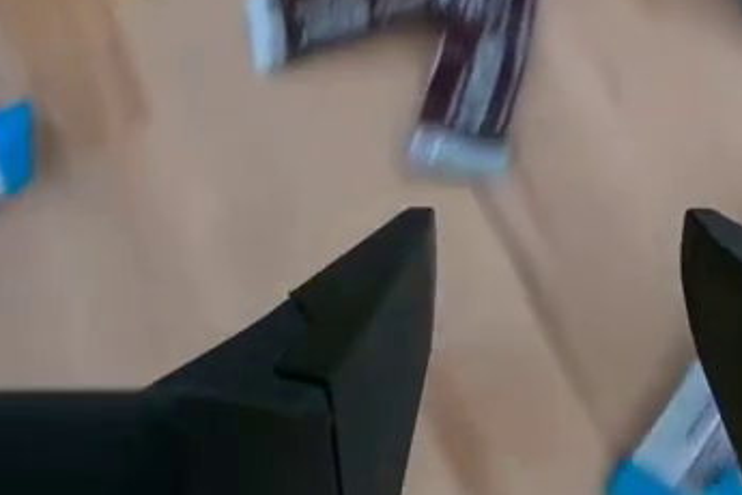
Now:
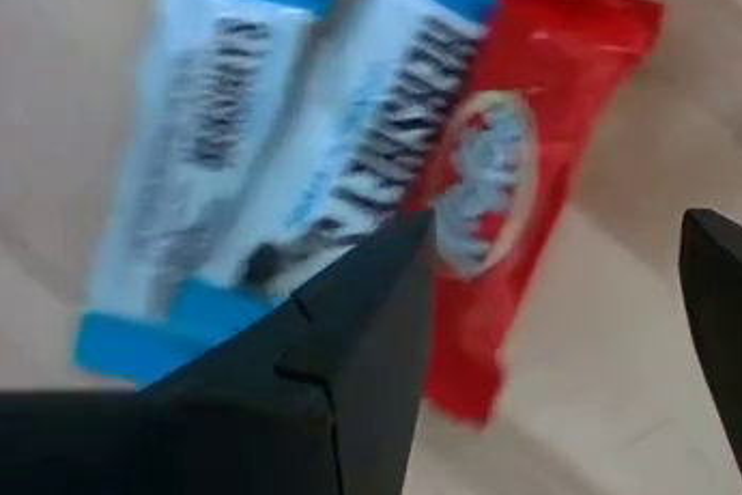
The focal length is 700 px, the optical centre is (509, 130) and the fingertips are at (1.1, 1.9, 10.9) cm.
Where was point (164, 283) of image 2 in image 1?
[698, 468]
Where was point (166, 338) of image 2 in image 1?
out of view
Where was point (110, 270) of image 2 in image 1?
[662, 441]
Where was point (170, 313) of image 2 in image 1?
out of view
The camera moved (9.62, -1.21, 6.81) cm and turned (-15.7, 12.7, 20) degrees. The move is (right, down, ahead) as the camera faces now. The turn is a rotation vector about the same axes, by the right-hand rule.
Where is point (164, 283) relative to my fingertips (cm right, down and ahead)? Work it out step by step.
In image 1: (698, 468)
Lens distortion: small
Corrected for the turn = (698, 468) rotated by (15.7, -12.7, -20) degrees = (593, 200)
Parallax in x = 593 - 164 = 429 px
Pixels from centre = 593 - 509 = 84 px
Depth = (focal length · move right - pixels from centre · move ahead) / parallax = (700 · 9.62 - 84 · 6.81) / 429 = (6734 - 572.04) / 429 = 6161.96 / 429 = 14.4 cm
Right of the camera = (x - centre x) · depth / focal length = (164 - 509) · 14.4 / 700 = -7.1 cm
Down from the camera = (y - centre y) · depth / focal length = (283 - 130) · 14.4 / 700 = 3.1 cm
From the fingertips = (right, down, depth) - fingertips = (-7.1, 3.1, 14.4) - (1.1, 1.9, 10.9) = (-8.2, 1.2, 3.5) cm
Between the fingers? no
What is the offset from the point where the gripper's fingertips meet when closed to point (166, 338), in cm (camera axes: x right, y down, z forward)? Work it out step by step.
In image 1: out of view, so can't triangulate
Depth by eye ≈ 14.2 cm
Right of the camera = (x - centre x) · depth / focal length = (166 - 509) · 14.2 / 700 = -7.0 cm
Down from the camera = (y - centre y) · depth / focal length = (338 - 130) · 14.2 / 700 = 4.2 cm
From the fingertips = (right, down, depth) - fingertips = (-7.0, 4.2, 14.2) - (1.1, 1.9, 10.9) = (-8.1, 2.3, 3.3) cm
Between the fingers? no
